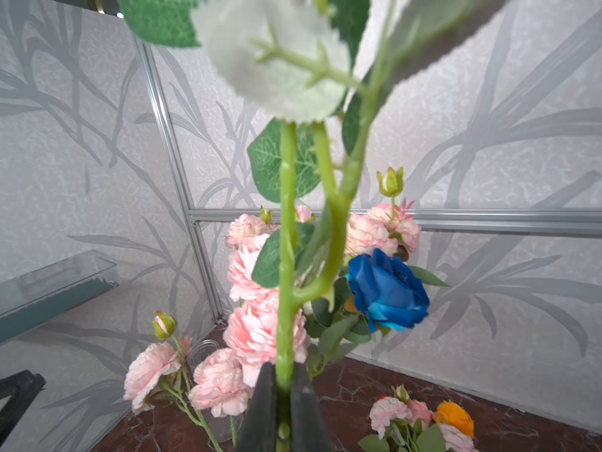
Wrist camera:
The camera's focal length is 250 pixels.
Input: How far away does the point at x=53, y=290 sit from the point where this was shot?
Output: The point at x=53, y=290 sits about 0.542 meters away.
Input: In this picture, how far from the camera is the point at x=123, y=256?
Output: About 0.692 meters from the camera.
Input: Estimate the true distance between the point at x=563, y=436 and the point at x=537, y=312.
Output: I get 0.213 meters.
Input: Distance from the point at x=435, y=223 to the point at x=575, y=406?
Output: Estimated: 0.427 meters.
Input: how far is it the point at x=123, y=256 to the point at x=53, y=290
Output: Best guess: 0.174 meters.
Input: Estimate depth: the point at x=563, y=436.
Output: It's about 0.506 meters away.
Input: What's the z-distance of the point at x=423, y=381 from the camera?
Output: The camera is 0.632 meters from the point at x=423, y=381.
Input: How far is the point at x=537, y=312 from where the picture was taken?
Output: Close to 0.516 meters.
